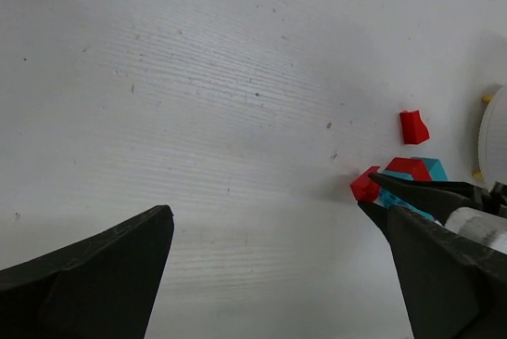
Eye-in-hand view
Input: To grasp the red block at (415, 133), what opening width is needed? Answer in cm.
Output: 2.1 centimeters
